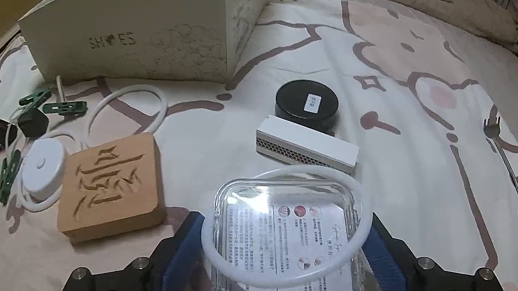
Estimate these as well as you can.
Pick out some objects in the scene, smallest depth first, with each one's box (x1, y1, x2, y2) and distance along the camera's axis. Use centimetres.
brown wooden block: [58, 133, 166, 242], 10.9 cm
white rectangular box: [256, 116, 359, 174], 14.2 cm
black round container: [275, 80, 339, 133], 17.0 cm

